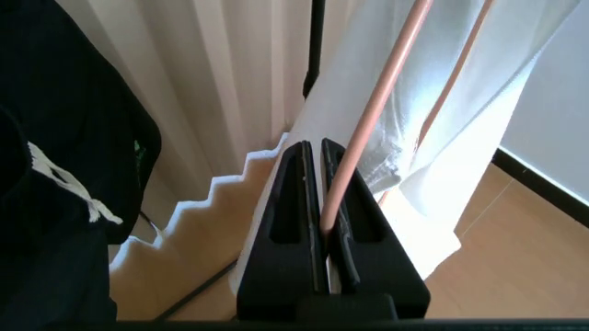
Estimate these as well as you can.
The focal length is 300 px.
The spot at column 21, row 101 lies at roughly 0.305m from the camera.
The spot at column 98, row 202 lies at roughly 0.393m from the camera.
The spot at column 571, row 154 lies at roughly 1.019m from the camera.
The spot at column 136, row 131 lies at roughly 0.563m from the camera.
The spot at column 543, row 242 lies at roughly 1.066m from the camera.
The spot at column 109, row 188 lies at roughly 0.441m from the camera.
